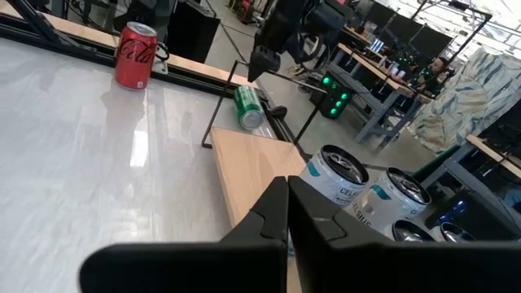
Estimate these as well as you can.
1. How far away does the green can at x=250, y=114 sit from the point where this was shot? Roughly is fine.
0.63 metres
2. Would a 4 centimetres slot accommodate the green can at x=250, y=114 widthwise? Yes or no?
no
